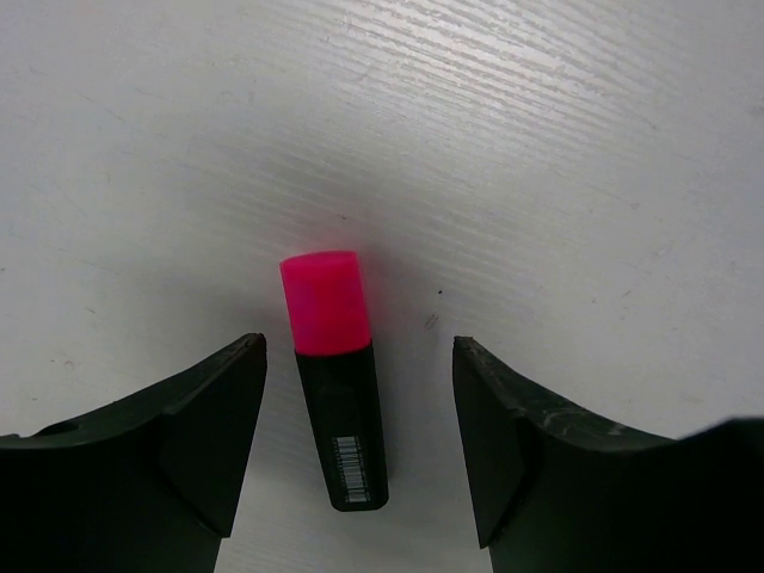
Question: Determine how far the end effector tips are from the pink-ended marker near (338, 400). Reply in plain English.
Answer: From the fingertips, the distance to the pink-ended marker near (338, 400) comes to 0.028 meters.

